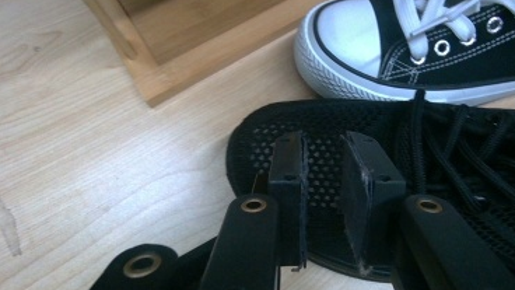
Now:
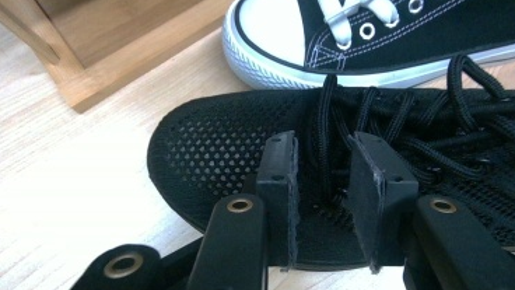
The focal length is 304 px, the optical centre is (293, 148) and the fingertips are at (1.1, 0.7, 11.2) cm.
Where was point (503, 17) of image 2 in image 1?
out of view
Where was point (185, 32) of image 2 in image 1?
[254, 36]
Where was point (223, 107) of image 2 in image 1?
[305, 112]
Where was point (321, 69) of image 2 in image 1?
[393, 82]
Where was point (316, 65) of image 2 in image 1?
[390, 77]
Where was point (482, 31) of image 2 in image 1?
out of view
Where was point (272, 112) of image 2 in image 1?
[357, 122]
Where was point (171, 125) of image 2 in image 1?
[253, 126]
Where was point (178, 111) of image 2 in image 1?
[259, 113]
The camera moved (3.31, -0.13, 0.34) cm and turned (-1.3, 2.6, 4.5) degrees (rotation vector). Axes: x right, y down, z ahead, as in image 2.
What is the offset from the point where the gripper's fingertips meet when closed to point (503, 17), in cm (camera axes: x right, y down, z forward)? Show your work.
Match in image 1: out of view, so can't triangulate
Depth ≈ 18.8 cm
Right of the camera ≈ 13.1 cm
Down from the camera ≈ -8.2 cm
From the fingertips = (right, down, depth) - fingertips = (13.1, -8.2, 18.8) - (1.1, 0.7, 11.2) = (12.0, -8.9, 7.6) cm
Is that point where the fingertips would close? no
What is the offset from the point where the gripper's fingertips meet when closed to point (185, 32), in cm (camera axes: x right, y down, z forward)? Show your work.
Match in image 1: (254, 36)
Lens distortion: small
Without the rotation = (254, 36) rotated by (1.3, -2.6, -4.5) degrees = (230, 31)
Disparity in x = 230 - 185 = 45 px
Pixels from centre = 230 - 293 = -63 px
Depth = (focal length × move right - pixels from centre × move ahead) / disparity = (304 × 3.31 - (-63) × 0.34) / 45 = (1006.24 - (-21.42)) / 45 = 1027.66 / 45 = 22.8 cm
Right of the camera = (x - centre x) × depth / focal length = (185 - 293) × 22.8 / 304 = -8.1 cm
Down from the camera = (y - centre y) × depth / focal length = (32 - 148) × 22.8 / 304 = -8.7 cm
From the fingertips = (right, down, depth) - fingertips = (-8.1, -8.7, 22.8) - (1.1, 0.7, 11.2) = (-9.2, -9.4, 11.6) cm
Is that point where the fingertips would close? no
